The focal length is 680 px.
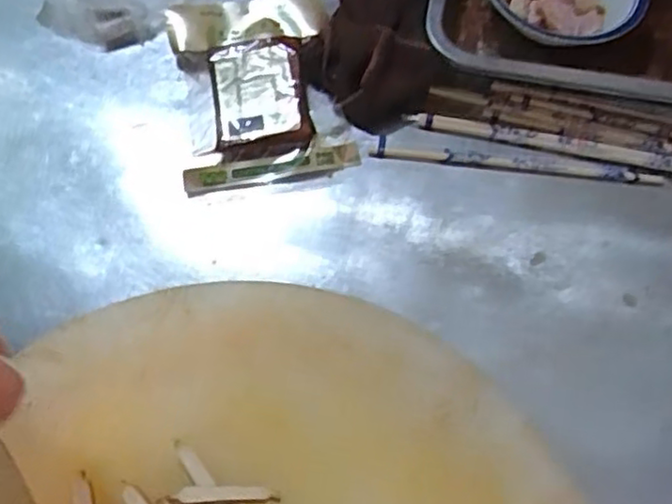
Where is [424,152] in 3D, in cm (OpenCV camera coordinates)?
(6.9, -7.7, 52.4)

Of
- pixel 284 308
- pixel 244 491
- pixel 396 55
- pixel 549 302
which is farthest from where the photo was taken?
pixel 396 55

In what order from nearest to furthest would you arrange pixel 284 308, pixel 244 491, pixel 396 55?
pixel 244 491, pixel 284 308, pixel 396 55

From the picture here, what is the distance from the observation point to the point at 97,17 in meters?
0.568

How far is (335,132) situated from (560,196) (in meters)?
0.178

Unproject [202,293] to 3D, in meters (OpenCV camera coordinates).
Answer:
(-0.083, 0.026, 0.421)

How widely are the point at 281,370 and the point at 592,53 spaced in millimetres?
384

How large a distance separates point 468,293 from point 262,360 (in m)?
0.162

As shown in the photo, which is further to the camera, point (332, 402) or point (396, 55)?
point (396, 55)

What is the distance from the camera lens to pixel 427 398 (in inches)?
15.34

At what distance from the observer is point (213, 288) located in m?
0.423

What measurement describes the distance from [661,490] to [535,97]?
0.286 metres

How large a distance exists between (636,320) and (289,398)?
0.245m

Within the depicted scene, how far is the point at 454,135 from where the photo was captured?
530 millimetres

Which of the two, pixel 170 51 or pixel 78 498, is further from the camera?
pixel 170 51

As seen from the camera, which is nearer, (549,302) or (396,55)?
(549,302)

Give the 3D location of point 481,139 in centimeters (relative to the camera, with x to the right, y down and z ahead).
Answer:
(11.4, -8.8, 52.8)

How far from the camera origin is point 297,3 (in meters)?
0.582

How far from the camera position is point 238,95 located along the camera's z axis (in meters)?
0.526

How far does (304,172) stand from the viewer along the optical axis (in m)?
0.514

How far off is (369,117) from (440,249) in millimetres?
125

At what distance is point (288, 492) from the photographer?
37.2 centimetres

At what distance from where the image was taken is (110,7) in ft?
1.847
